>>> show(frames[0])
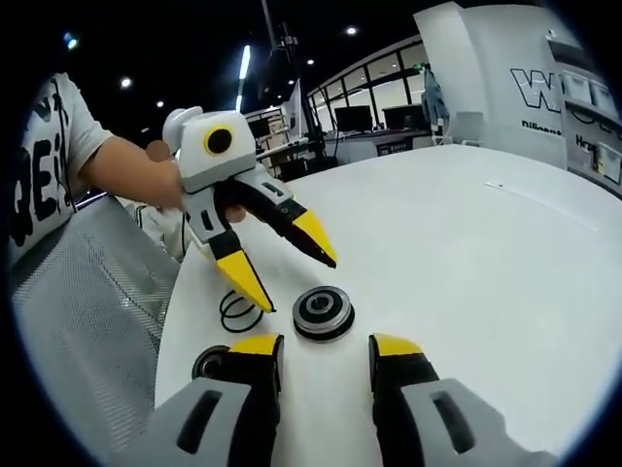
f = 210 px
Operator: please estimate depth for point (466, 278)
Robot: Approximately 0.14 metres
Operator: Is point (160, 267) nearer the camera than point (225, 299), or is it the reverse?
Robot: Point (225, 299)
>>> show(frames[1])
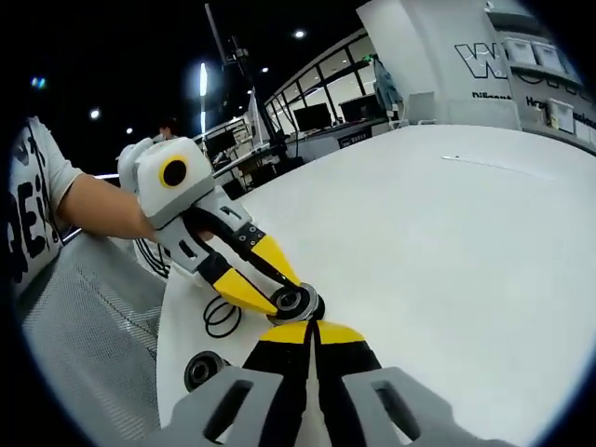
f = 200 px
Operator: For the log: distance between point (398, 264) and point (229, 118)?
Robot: Approximately 5.55 metres
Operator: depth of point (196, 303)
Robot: Approximately 0.20 metres
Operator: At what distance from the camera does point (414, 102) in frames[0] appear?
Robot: Approximately 2.52 metres
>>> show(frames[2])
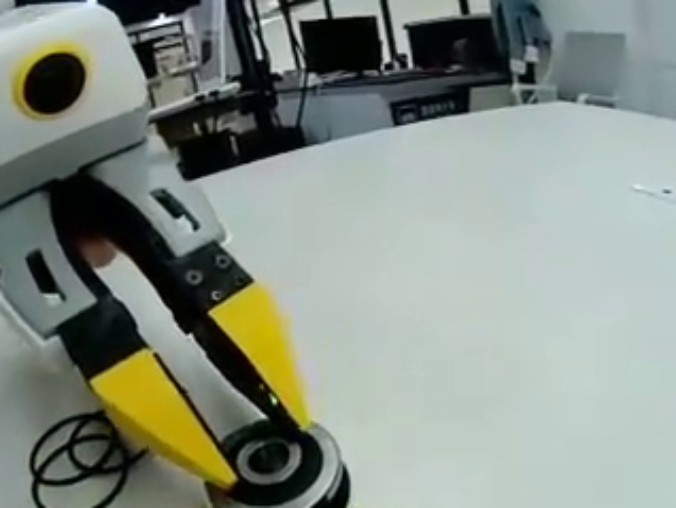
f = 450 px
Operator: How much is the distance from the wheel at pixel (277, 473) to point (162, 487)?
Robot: Approximately 0.05 metres
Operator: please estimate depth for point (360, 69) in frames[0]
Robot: Approximately 2.99 metres
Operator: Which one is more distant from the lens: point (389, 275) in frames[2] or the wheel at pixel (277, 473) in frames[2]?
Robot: Point (389, 275) in frames[2]
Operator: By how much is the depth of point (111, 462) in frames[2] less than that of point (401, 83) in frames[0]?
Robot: 2.35 metres
